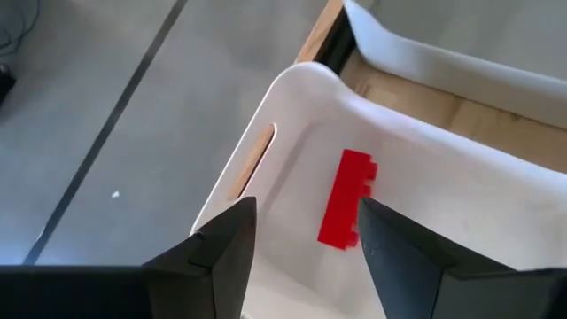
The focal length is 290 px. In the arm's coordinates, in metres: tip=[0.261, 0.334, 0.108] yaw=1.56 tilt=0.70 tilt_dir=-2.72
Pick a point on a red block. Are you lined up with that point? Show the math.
Red block: at (345, 199)
Where the gripper would land if it went straight down: (345, 224)
Error right in the image ≈ 0.001 m
Error up in the image ≈ 0.016 m
Image right, in the arm's axes = (cos(yaw), sin(yaw)) = (cos(1.56), sin(1.56)) = (0.011, 1.000)
Image up, in the arm's axes = (-sin(yaw), cos(yaw)) = (-1.000, 0.011)
Move = error right × image right + error up × image up = 0.001 × (0.011, 1.000) + 0.016 × (-1.000, 0.011) = (-0.016, 0.001) m
New position = tip + move = (0.261, 0.334) + (-0.016, 0.001) = (0.245, 0.335) m
Distance to move = √((-0.016)² + 0.001²) = 0.016 m
Lined up (within 0.02 m)? 0.016 < 0.02, so yes
